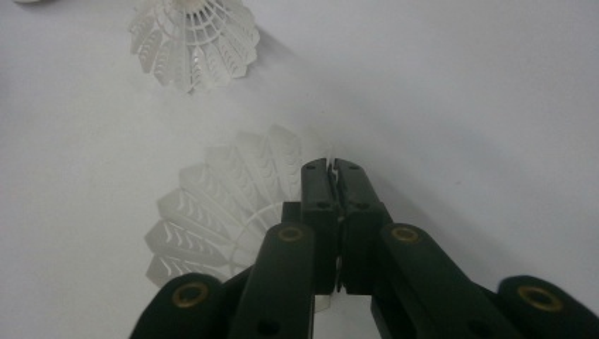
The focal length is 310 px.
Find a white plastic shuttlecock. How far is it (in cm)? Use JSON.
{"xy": [194, 36], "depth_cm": 19.2}
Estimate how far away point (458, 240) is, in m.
0.154
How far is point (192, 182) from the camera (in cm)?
16.5
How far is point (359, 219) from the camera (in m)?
0.078
